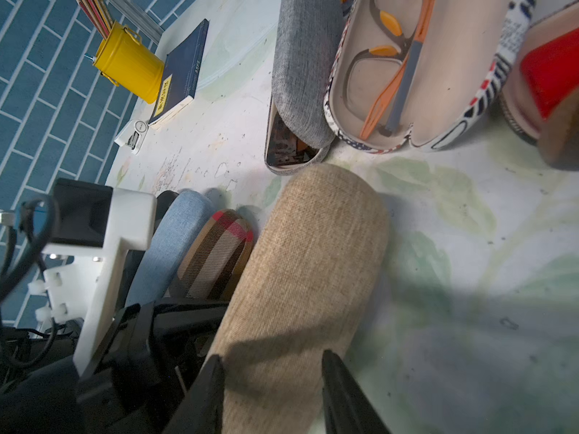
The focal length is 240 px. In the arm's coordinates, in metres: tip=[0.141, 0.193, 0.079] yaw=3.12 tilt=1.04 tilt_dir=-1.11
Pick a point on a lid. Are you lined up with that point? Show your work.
Lid: pixel (305, 263)
Spot straight below the gripper: (295, 361)
Gap right in the picture ≈ 0.010 m
Gap up in the picture ≈ 0.038 m
Picture right, in the arm's axes = (cos(yaw), sin(yaw)) = (cos(3.12), sin(3.12)) = (-1.000, 0.022)
Picture up, in the arm's axes = (-sin(yaw), cos(yaw)) = (-0.022, -1.000)
Move = gap right * picture right + gap up * picture up = 0.010 * (-1.000, 0.022) + 0.038 * (-0.022, -1.000) = (-0.011, -0.038) m
Target = tip + move = (0.141, 0.193) + (-0.011, -0.038) = (0.130, 0.155) m
Length of the move = sqrt((-0.011)^2 + (-0.038)^2) = 0.040 m
Lined up (within 0.02 m)? 0.040 >= 0.02, so no
